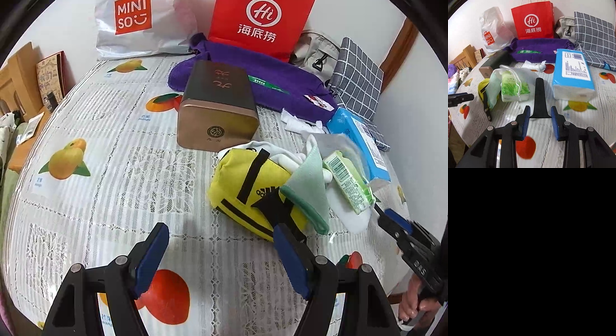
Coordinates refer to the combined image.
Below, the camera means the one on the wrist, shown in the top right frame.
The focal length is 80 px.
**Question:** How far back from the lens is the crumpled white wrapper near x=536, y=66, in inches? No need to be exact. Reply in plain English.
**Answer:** The distance from the camera to the crumpled white wrapper near x=536, y=66 is 10 inches.

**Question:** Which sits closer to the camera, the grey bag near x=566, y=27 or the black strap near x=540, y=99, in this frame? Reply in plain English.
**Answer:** When the grey bag near x=566, y=27 and the black strap near x=540, y=99 are compared by distance to the camera, the closer is the black strap.

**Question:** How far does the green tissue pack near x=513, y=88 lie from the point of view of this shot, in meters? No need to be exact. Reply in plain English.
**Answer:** The green tissue pack near x=513, y=88 has a depth from the camera of 0.15 meters.

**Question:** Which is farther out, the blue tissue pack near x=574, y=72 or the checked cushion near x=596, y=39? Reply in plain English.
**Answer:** When the blue tissue pack near x=574, y=72 and the checked cushion near x=596, y=39 are compared by camera distance, the farther is the checked cushion.

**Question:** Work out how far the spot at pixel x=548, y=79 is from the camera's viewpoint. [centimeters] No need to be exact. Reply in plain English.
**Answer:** The camera sees the spot at pixel x=548, y=79 at a depth of 23 centimeters.

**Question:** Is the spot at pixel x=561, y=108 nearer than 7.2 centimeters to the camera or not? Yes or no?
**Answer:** no

